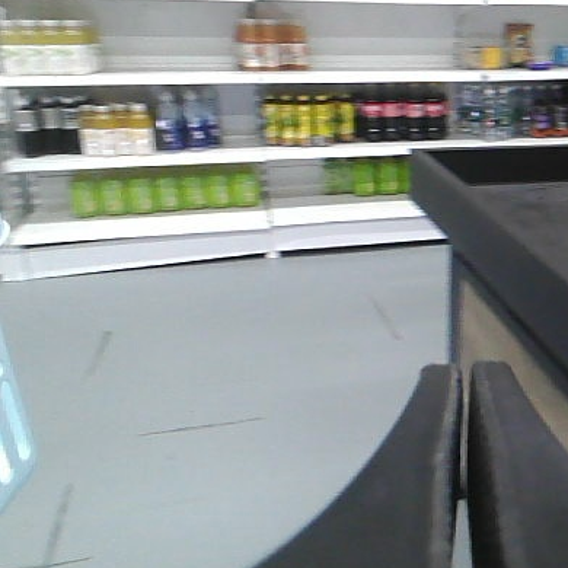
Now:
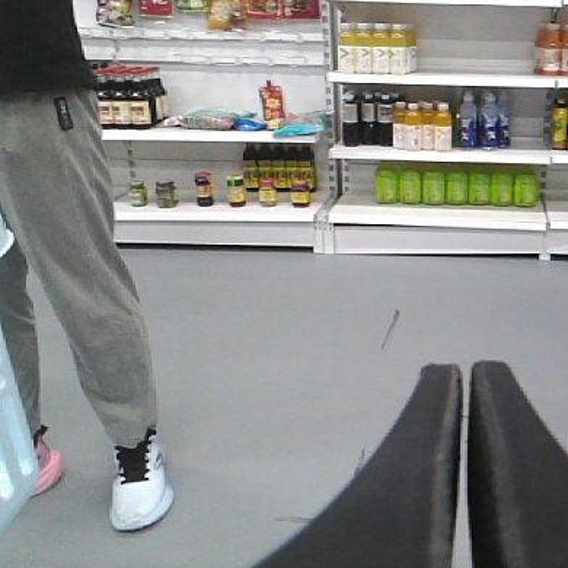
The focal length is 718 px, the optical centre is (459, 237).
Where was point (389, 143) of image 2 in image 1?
[79, 151]
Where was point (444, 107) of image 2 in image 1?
[140, 108]
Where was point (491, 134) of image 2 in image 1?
[198, 134]
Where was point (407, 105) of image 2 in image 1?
[94, 108]
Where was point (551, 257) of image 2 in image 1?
[279, 254]
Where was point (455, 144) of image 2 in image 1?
[158, 147]
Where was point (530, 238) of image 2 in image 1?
[255, 237]
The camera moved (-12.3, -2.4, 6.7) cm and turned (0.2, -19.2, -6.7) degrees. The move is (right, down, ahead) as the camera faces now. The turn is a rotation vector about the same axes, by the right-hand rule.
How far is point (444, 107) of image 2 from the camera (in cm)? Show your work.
Match in image 1: (140, 108)
Lens distortion: small
With the camera's turn undone = (140, 108) rotated by (-0.2, 19.2, 6.7) degrees = (414, 101)
Shift in x = 414 - 444 = -30 px
Pixels from centre = 414 - 459 = -45 px
Depth = (focal length × move right - pixels from centre × move ahead) / shift = (718 × (-12.3) - (-45) × 6.7) / (-30) = (-8831.4 - (-301.5)) / (-30) = -8529.9 / (-30) = 284.3 cm
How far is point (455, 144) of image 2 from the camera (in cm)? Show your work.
Match in image 1: (158, 147)
Lens distortion: small
With the camera's turn undone = (158, 147) rotated by (-0.2, 19.2, 6.7) degrees = (425, 138)
Shift in x = 425 - 455 = -30 px
Pixels from centre = 425 - 459 = -34 px
Depth = (focal length × move right - pixels from centre × move ahead) / shift = (718 × (-12.3) - (-34) × 6.7) / (-30) = (-8831.4 - (-227.8)) / (-30) = -8603.6 / (-30) = 286.8 cm
